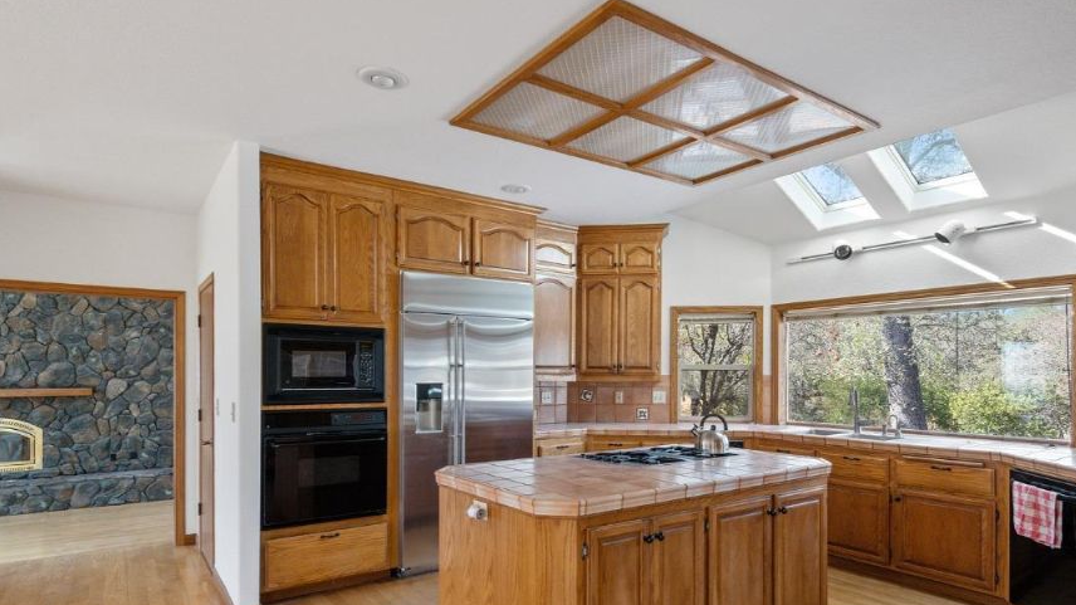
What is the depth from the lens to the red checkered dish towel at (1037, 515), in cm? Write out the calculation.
Edges: (1013, 481), (1061, 548)
True size across the line of sight ≈ 40.4 cm
Size in the image = √((1061 − 1013)² + (548 − 481)²) = 82 px
Focal length ≈ 620 px
Depth = focal length × true size ÷ size in the image = 620 × 40.4 ÷ 82 = 305.5 cm
